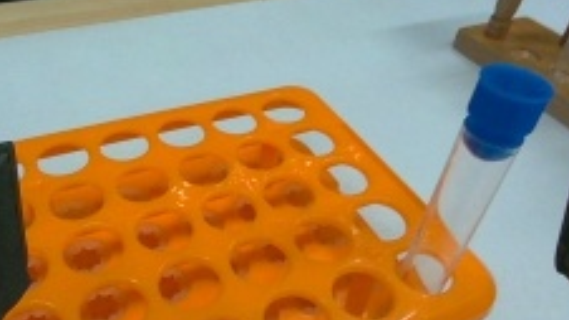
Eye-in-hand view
Question: To push the blue cap at pixel <514, 91> off the nearer of the photo's left and right edges, which side of it do I poke, left or right?
Answer: Left.

Question: If the hand sits mid-frame, which side of it, left or right, has more room to spare because of the blue cap at pixel <514, 91>?
Answer: Left.

Question: If an object at the centre and the wooden rack at pixel <512, 39> were listed from left to right, would the wooden rack at pixel <512, 39> be listed before or after the centre object?
Answer: After.

